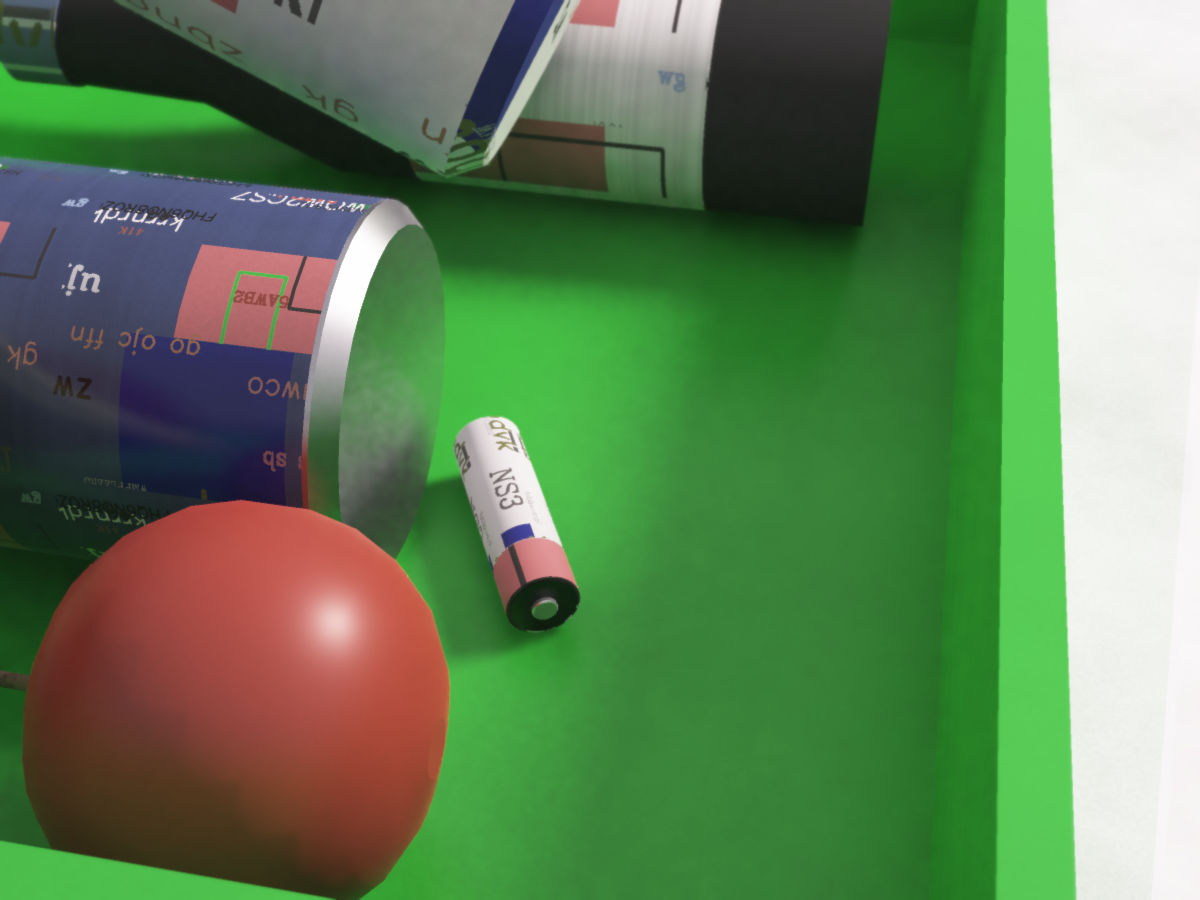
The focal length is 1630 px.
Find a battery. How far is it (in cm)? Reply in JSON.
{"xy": [515, 526], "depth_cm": 31.0}
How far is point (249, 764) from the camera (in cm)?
21.6
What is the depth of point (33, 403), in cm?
27.5
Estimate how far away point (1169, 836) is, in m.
1.028
